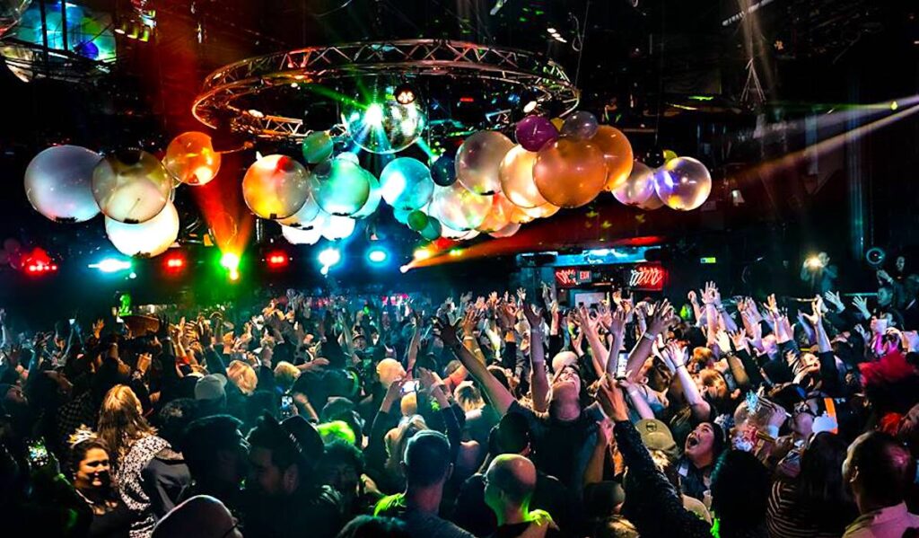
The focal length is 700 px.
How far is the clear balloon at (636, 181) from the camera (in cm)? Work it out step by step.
Opposite edges: (652, 168), (623, 204)
Actual span: about 31.8 cm
Apparent span = sqrt((652 - 623)^2 + (204 - 168)^2) = 46 px
Distance from the camera = focal length * actual span / apparent span = 700 * 31.8 / 46 = 483.9 cm
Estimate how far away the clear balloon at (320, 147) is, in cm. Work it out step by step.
Opposite edges: (318, 131), (318, 164)
Actual span: about 21.5 cm
Apparent span = 164 - 131 = 33 px
Distance from the camera = focal length * actual span / apparent span = 700 * 21.5 / 33 = 456.1 cm
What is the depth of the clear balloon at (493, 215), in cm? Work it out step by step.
Opposite edges: (495, 194), (494, 231)
Actual span: about 27.5 cm
Apparent span = sqrt((495 - 494)^2 + (231 - 194)^2) = 37 px
Distance from the camera = focal length * actual span / apparent span = 700 * 27.5 / 37 = 520.3 cm
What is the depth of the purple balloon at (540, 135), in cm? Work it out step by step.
Opposite edges: (518, 143), (550, 120)
Actual span: about 21.3 cm
Apparent span = sqrt((550 - 518)^2 + (143 - 120)^2) = 39 px
Distance from the camera = focal length * actual span / apparent span = 700 * 21.3 / 39 = 382.3 cm
